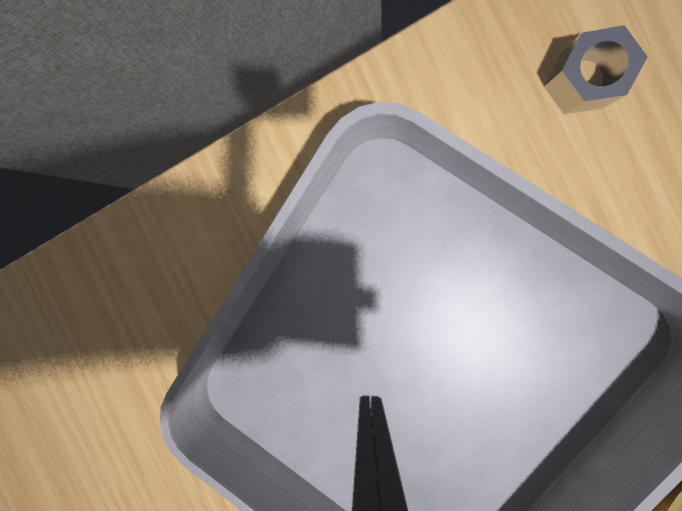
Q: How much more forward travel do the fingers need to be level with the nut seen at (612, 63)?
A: Around 9.1 centimeters
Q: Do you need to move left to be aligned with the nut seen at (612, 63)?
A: No
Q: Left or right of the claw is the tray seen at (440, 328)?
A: Right
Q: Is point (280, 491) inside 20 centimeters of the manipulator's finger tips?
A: Yes
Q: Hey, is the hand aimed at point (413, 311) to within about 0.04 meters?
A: Yes
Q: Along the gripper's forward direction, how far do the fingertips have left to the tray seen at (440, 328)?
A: Around 6.4 centimeters
